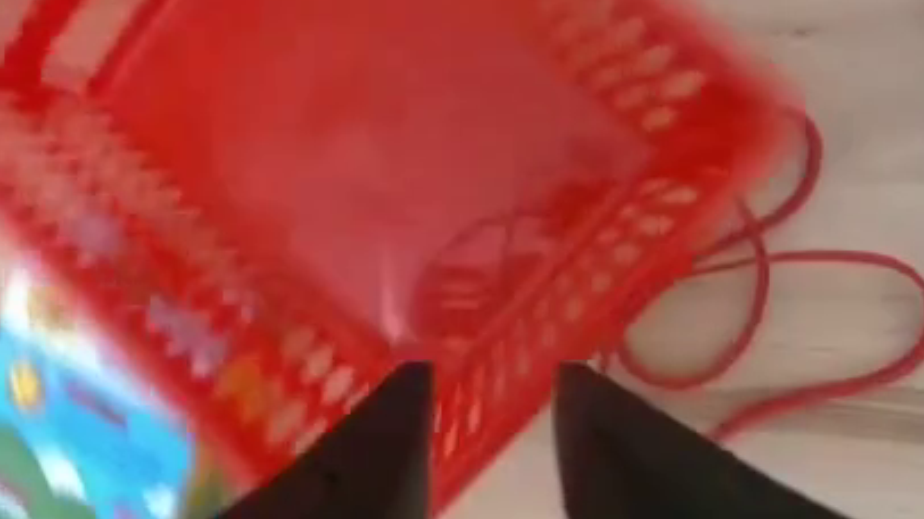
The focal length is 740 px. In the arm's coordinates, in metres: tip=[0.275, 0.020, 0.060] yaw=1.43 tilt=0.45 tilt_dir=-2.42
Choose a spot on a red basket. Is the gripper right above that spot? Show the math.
Red basket: at (358, 142)
Spot straight below the gripper: (579, 326)
Gap right in the image ≈ -0.057 m
Gap up in the image ≈ 0.042 m
Image right, in the arm's axes = (cos(yaw), sin(yaw)) = (cos(1.43), sin(1.43)) = (0.140, 0.990)
Image up, in the arm's axes = (-sin(yaw), cos(yaw)) = (-0.990, 0.140)
Move = gap right * image right + gap up * image up = -0.057 * (0.140, 0.990) + 0.042 * (-0.990, 0.140) = (-0.050, -0.051) m
Goal = tip + move = (0.275, 0.020) + (-0.050, -0.051) = (0.225, -0.031) m
Length of the move = sqrt((-0.050)^2 + (-0.051)^2) = 0.071 m
Lined up (within 0.02 m)? 0.071 >= 0.02, so no
